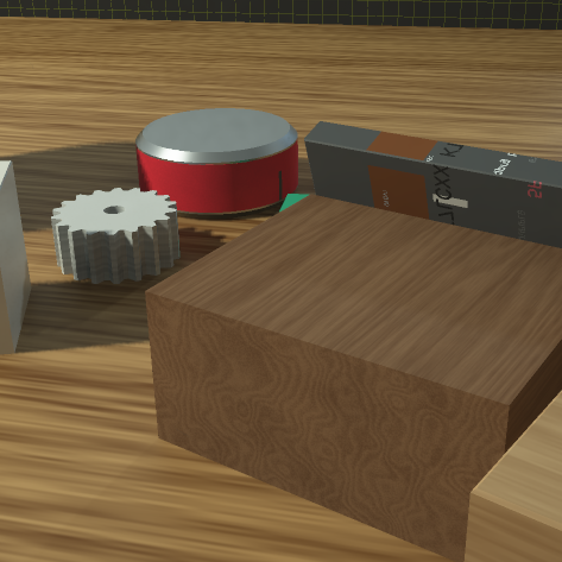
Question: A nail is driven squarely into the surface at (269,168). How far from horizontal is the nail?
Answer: 0°.

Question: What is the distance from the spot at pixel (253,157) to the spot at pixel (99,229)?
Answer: 9.4 centimeters.

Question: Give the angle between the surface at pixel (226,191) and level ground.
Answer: 90°.

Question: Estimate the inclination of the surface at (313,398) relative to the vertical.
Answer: 0°.

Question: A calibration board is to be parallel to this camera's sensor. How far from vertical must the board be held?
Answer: 26°.

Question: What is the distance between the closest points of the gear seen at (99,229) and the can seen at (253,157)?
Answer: 2.2 centimeters.

